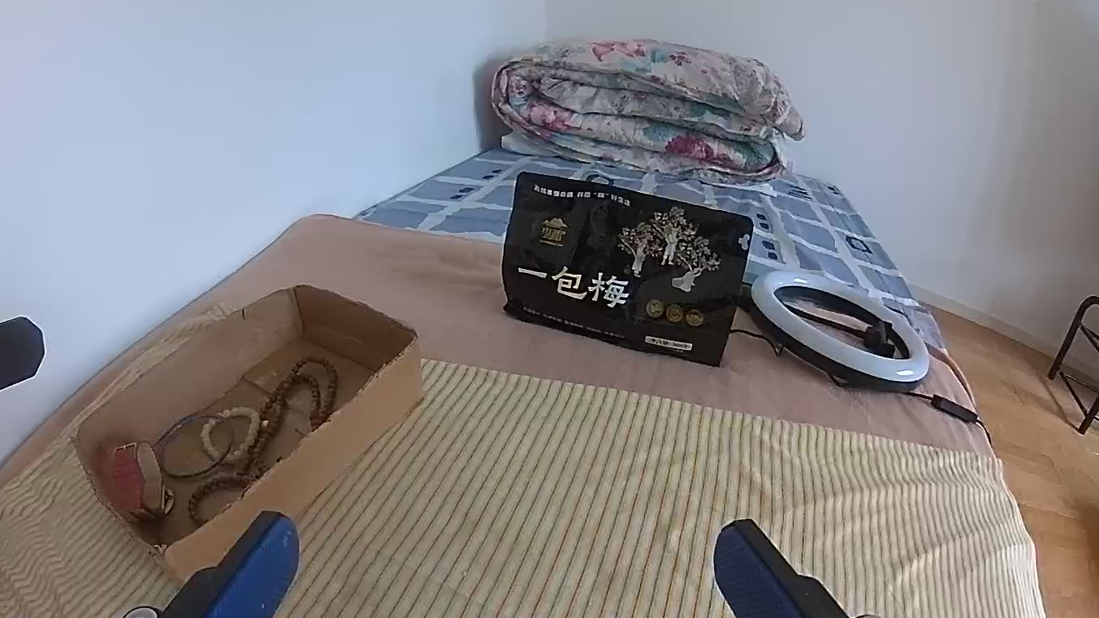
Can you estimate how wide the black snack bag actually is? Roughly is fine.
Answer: 147 mm.
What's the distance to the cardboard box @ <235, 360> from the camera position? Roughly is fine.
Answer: 419 mm.
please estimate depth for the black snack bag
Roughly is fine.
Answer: 463 mm.
